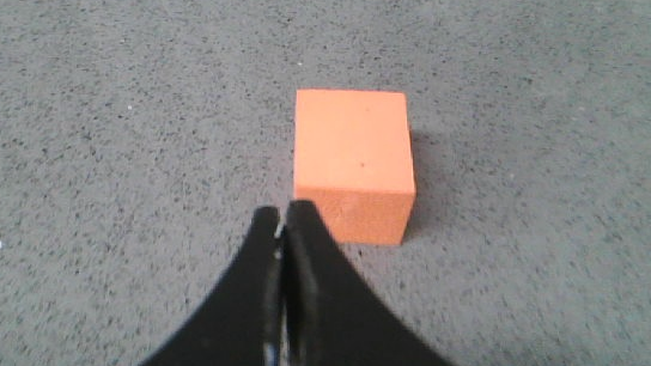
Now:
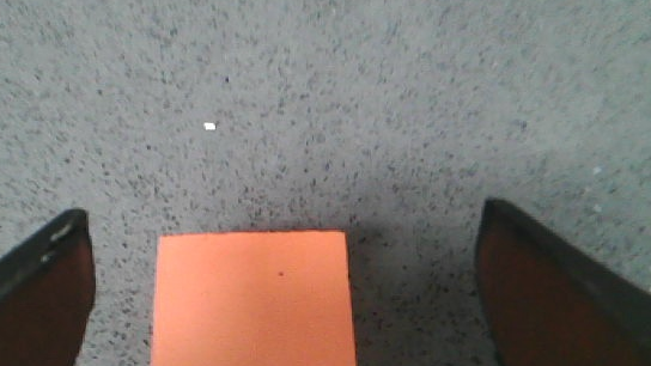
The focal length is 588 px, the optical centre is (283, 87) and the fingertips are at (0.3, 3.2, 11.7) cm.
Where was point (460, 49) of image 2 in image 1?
[486, 35]
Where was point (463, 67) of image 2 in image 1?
[488, 45]
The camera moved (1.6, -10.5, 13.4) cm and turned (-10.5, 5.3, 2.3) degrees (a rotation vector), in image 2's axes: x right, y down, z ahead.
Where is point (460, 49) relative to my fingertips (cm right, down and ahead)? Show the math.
Match in image 1: (486, 35)
Lens distortion: small
Without the rotation = (486, 35) rotated by (10.5, -5.3, -2.3) degrees = (428, -81)
Shift in y = -81 - 49 = -130 px
Pixels from centre = -81 - 87 = -168 px
Depth = (focal length × move down - pixels from centre × move ahead) / shift = (588 × (-10.5) - (-168) × 13.4) / (-130) = (-6174 - (-2251.2)) / (-130) = -3922.8 / (-130) = 30.2 cm
Right of the camera = (x - centre x) × depth / focal length = (460 - 283) × 30.2 / 588 = 9.1 cm
Down from the camera = (y - centre y) × depth / focal length = (49 - 87) × 30.2 / 588 = -2.0 cm
From the fingertips = (right, down, depth) - fingertips = (9.1, -2.0, 30.2) - (0.3, 3.2, 11.7) = (8.8, -5.2, 18.5) cm
Between the fingers? no
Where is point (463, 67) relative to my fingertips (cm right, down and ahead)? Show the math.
Match in image 1: (488, 45)
Lens distortion: small
Without the rotation = (488, 45) rotated by (10.5, -5.3, -2.3) degrees = (430, -71)
Shift in y = -71 - 67 = -138 px
Pixels from centre = -71 - 87 = -158 px
Depth = (focal length × move down - pixels from centre × move ahead) / shift = (588 × (-10.5) - (-158) × 13.4) / (-138) = (-6174 - (-2117.2)) / (-138) = -4056.8 / (-138) = 29.4 cm
Right of the camera = (x - centre x) × depth / focal length = (463 - 283) × 29.4 / 588 = 9.0 cm
Down from the camera = (y - centre y) × depth / focal length = (67 - 87) × 29.4 / 588 = -1.0 cm
From the fingertips = (right, down, depth) - fingertips = (9.0, -1.0, 29.4) - (0.3, 3.2, 11.7) = (8.7, -4.2, 17.7) cm
Between the fingers? no
